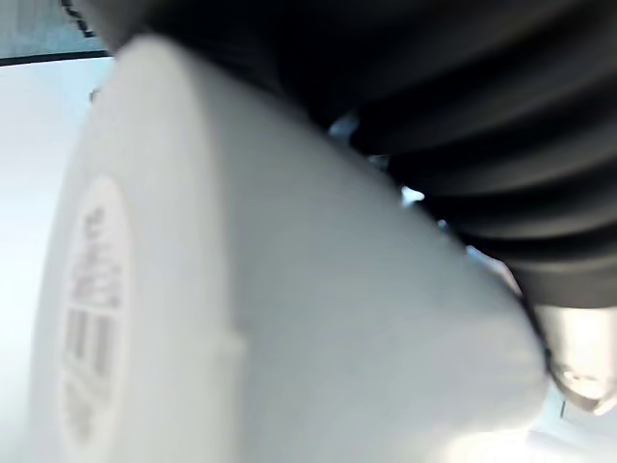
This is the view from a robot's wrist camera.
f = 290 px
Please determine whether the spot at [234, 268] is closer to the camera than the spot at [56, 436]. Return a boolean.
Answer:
true
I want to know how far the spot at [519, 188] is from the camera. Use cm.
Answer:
about 5.9 centimetres
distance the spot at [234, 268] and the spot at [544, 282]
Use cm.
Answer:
about 7.7 centimetres
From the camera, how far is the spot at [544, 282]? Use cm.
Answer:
about 7.5 centimetres
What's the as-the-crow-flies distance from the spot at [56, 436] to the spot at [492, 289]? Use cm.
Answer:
about 11.7 centimetres
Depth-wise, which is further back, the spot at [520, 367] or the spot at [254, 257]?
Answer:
the spot at [520, 367]
